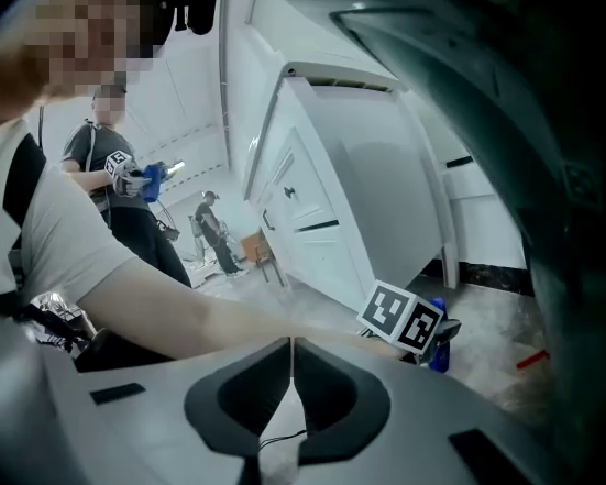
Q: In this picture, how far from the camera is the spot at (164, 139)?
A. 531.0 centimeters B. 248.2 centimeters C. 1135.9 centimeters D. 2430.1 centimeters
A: B
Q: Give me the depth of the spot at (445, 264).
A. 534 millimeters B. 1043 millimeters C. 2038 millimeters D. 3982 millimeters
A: A
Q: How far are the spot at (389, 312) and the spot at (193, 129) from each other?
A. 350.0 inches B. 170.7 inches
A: B
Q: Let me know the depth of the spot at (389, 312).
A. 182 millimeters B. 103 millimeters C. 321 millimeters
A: A
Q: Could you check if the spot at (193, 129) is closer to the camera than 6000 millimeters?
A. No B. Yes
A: B
